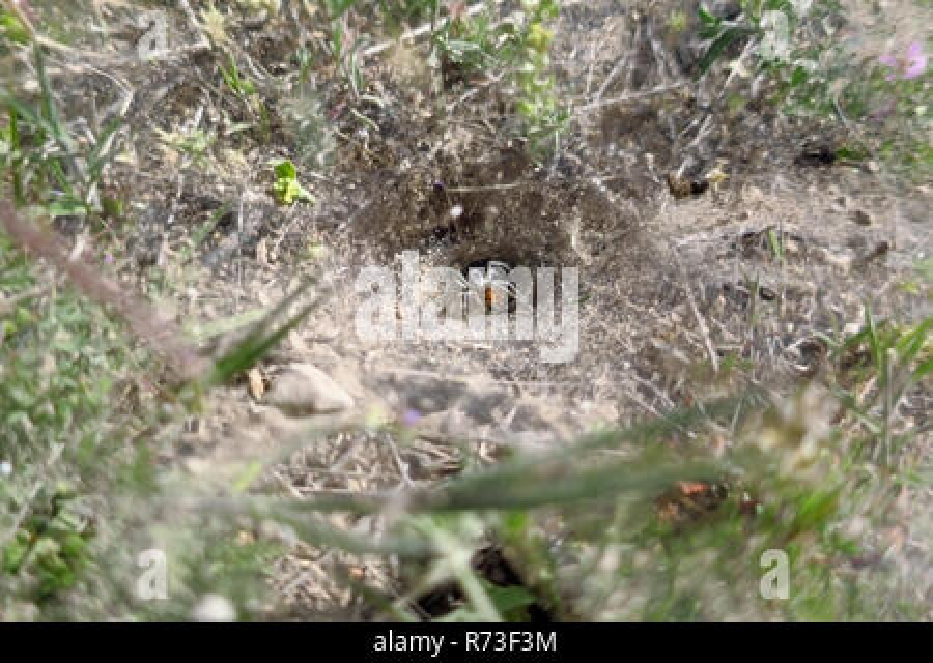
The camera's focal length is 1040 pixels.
Can I get the width of the spider, in centimetres?
=> 3.3 centimetres.
What distance is the spider from the camera at, in centimetres?
=> 64.6 centimetres.
How much length does the small stone seen at (307,392) have, in centimetres?
=> 4.1 centimetres.
